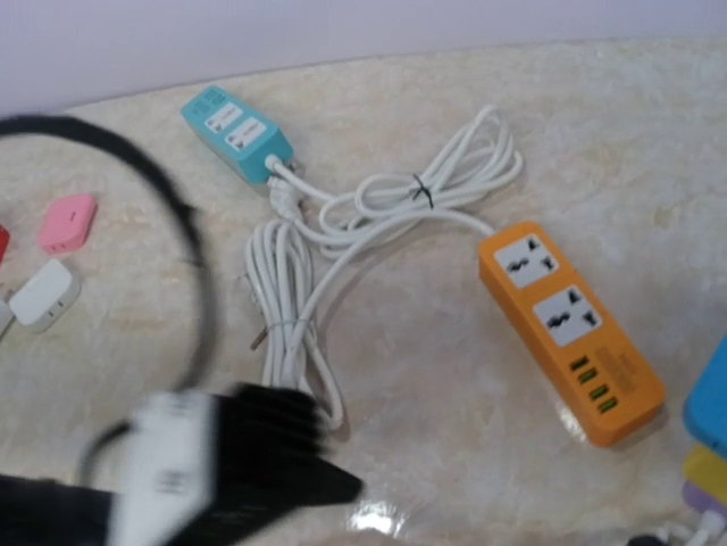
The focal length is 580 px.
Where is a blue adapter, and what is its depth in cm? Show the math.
Position in the image: (233, 130)
Edge pixels: (218, 154), (257, 111)
Apparent size = √((257 − 218)² + (154 − 111)²) = 58 px
Real size ≈ 5.4 cm
Depth = focal length × real size / apparent size = 580 × 5.4 / 58 = 54.0 cm
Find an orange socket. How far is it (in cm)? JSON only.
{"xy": [602, 375], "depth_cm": 33.0}
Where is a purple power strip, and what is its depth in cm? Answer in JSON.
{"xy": [698, 499], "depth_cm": 29.7}
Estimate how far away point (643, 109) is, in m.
0.481
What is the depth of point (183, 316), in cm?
46.8
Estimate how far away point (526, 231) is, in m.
0.400
